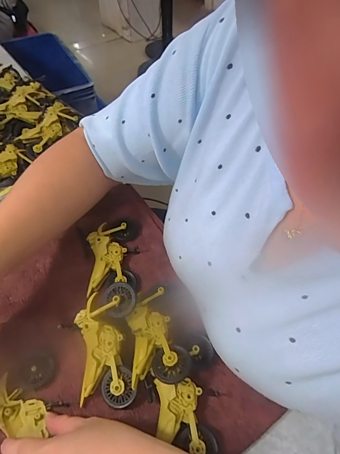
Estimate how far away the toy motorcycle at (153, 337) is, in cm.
31.3
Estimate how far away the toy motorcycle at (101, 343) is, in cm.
30.6
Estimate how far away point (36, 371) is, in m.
0.31
